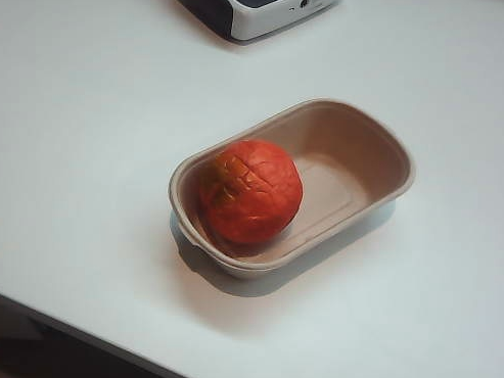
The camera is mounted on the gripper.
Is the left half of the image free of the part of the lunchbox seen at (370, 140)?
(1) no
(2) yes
2

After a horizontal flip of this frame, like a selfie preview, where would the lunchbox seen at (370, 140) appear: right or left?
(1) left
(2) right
1

